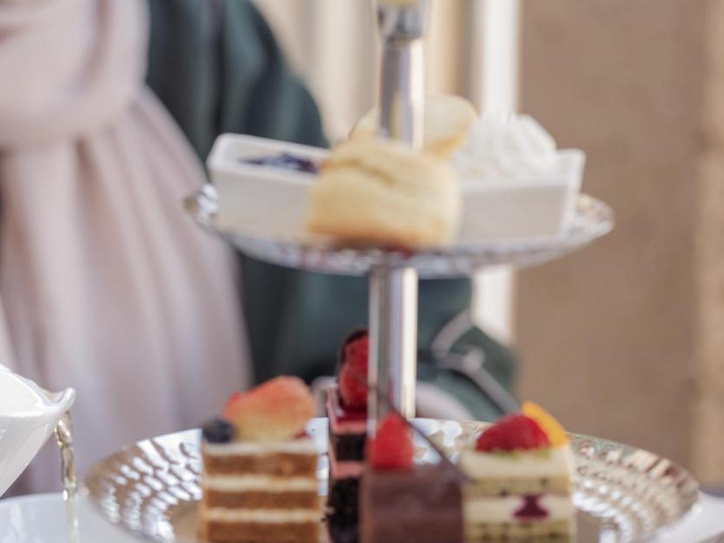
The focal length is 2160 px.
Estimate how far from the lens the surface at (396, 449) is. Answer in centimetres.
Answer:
79.8 centimetres
